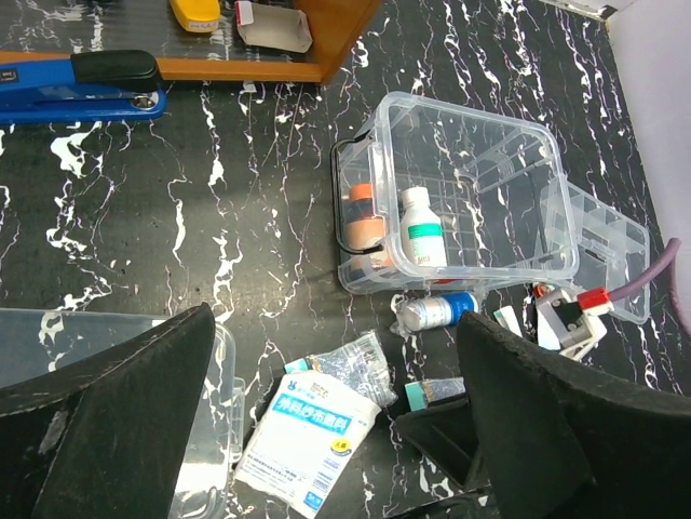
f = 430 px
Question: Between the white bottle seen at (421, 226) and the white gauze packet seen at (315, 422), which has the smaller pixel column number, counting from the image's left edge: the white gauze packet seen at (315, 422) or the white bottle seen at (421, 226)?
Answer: The white gauze packet.

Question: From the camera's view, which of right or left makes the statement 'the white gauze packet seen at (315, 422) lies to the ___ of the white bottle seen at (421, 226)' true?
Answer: Left.

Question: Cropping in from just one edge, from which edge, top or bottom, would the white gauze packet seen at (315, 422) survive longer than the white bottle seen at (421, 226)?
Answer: Top.

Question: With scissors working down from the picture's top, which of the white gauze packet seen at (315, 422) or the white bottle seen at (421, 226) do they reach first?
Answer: The white bottle.

